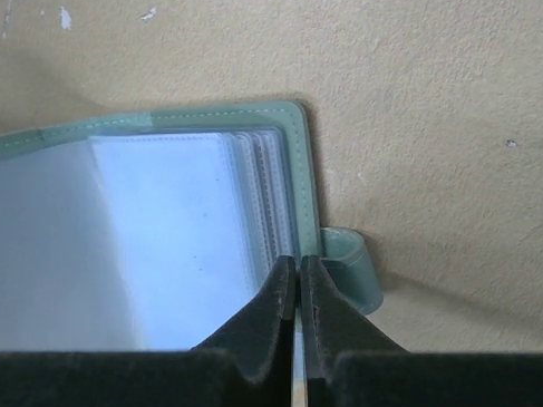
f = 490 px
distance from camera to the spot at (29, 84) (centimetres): 19.4
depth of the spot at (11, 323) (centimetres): 17.2
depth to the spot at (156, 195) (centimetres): 17.2
